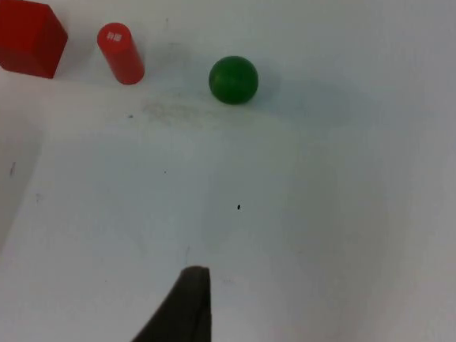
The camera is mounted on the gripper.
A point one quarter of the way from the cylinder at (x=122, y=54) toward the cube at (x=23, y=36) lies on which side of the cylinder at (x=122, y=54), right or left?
left
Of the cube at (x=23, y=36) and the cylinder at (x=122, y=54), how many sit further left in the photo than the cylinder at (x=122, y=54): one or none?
one
